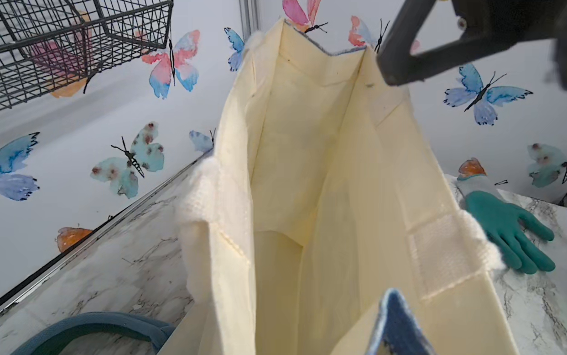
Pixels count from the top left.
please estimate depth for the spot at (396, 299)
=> 0.082 meters.
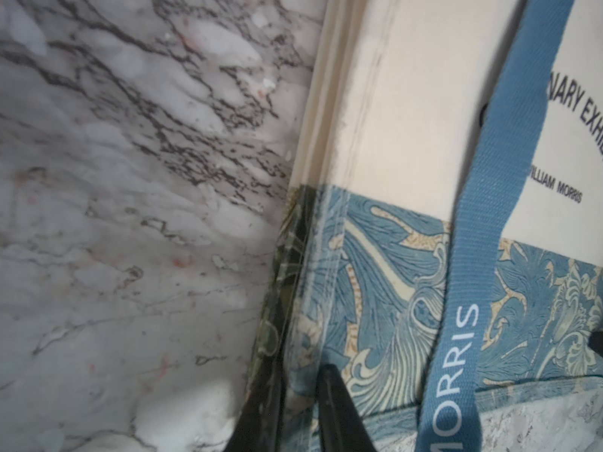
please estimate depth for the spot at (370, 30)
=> 0.087 meters.
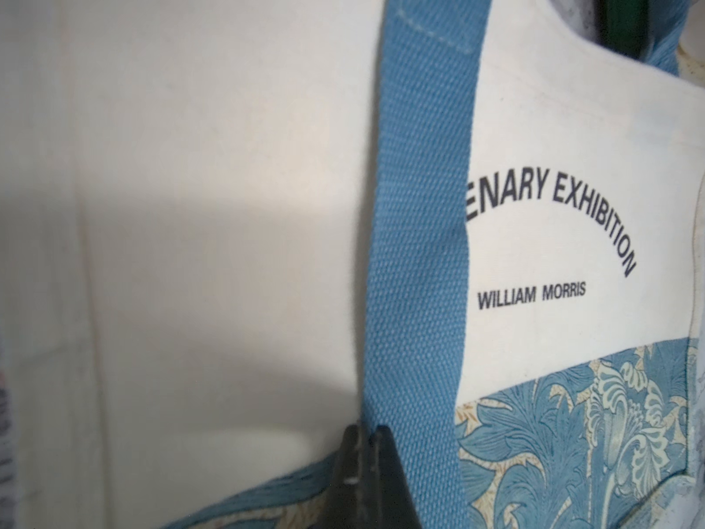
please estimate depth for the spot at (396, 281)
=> 0.094 meters.
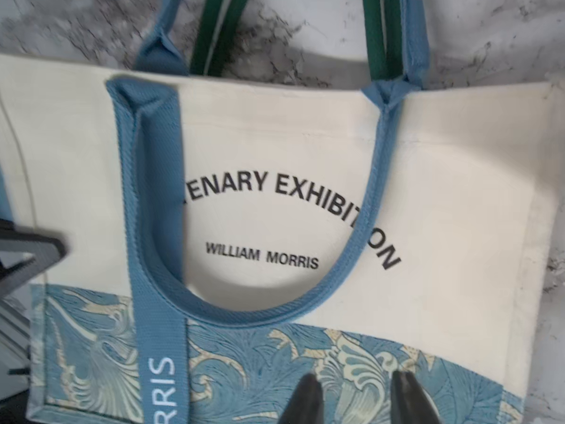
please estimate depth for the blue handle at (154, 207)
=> 0.222 meters.
